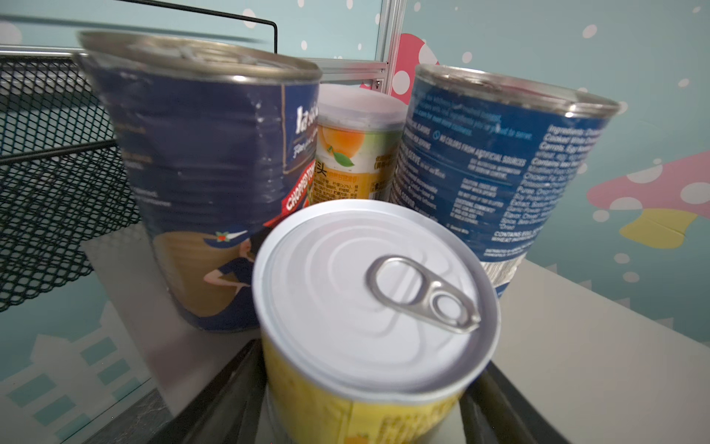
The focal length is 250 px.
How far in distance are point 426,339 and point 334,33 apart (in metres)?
0.526

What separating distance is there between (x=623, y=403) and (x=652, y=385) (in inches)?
1.02

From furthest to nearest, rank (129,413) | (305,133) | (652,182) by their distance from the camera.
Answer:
1. (652,182)
2. (129,413)
3. (305,133)

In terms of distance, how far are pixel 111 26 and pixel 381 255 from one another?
13.88 inches

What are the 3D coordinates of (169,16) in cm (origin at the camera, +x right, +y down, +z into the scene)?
(-21.2, -20.4, 27.5)

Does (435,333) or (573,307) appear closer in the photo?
(435,333)

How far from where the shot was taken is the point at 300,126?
0.299 ft

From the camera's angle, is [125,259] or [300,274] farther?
[125,259]

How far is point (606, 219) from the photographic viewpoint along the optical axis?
448 mm

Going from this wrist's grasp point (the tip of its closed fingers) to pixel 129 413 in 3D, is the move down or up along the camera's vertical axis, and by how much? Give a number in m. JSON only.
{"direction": "down", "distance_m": 0.223}

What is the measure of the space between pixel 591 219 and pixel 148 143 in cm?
62.8

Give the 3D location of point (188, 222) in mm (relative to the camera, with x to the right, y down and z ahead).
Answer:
(-59, 3, 85)

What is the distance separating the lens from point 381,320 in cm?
6.7

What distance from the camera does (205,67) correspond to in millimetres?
66

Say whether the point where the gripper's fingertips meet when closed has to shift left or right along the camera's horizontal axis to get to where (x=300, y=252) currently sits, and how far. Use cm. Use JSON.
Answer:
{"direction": "left", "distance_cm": 1.8}

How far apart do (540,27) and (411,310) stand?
1.801 feet

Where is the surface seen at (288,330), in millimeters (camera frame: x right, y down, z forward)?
(-17, 26, 60)

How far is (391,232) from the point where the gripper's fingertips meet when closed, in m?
0.046

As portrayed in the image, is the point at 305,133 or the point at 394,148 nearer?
the point at 305,133

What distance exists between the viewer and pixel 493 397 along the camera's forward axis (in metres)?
0.068

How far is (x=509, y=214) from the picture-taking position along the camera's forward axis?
0.104 metres

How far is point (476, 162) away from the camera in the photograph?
0.097 meters

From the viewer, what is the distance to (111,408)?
1.235 feet

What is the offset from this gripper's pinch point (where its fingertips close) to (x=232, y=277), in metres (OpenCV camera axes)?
(-0.051, -0.027, 0.007)

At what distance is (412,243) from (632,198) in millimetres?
549

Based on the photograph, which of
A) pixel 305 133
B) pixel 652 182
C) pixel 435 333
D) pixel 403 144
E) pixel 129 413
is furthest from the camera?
pixel 652 182

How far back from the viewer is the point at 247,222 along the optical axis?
9.0 centimetres
